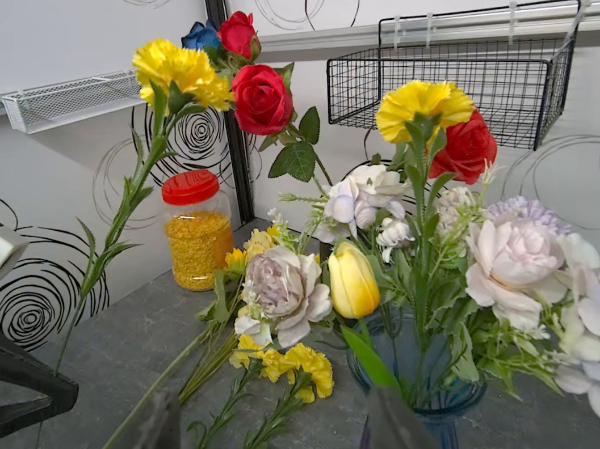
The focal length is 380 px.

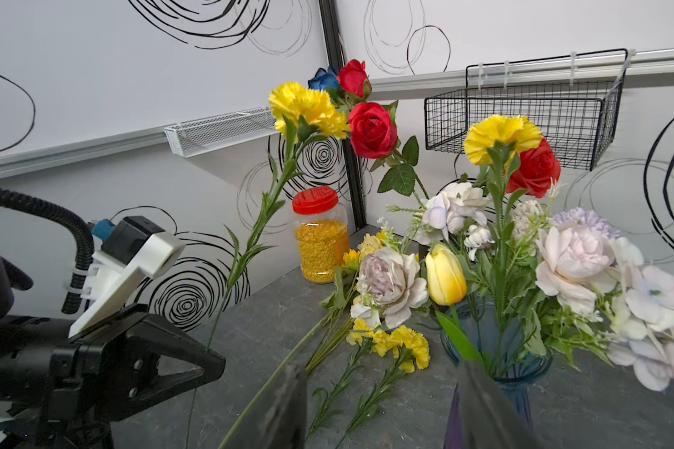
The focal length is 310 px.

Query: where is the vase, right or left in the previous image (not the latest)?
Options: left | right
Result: right
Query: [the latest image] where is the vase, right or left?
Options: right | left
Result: right
